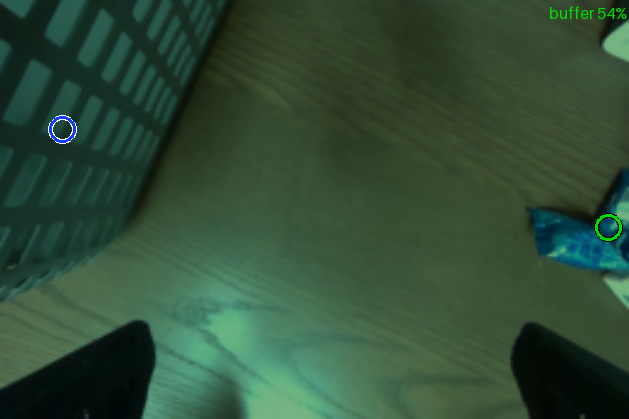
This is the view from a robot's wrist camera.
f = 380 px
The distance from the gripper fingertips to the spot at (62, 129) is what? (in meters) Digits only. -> 0.176
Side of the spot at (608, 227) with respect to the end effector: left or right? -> right
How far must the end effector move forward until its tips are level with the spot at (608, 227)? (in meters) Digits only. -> 0.253
